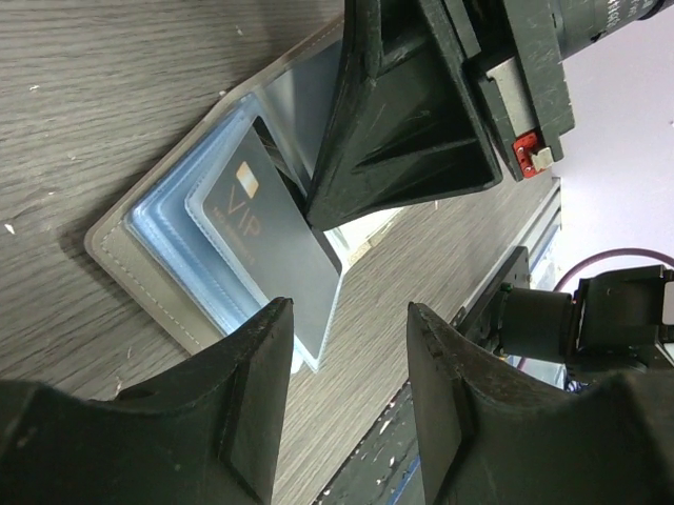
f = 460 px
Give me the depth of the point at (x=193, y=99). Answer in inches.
6 inches.
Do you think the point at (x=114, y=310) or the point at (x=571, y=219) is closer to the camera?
The point at (x=114, y=310).
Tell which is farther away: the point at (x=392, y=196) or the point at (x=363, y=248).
The point at (x=363, y=248).
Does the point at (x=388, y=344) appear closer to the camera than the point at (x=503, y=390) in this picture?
No.
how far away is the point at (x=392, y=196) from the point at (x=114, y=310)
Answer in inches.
4 inches.
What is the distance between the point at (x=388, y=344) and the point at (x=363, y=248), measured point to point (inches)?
3 inches.
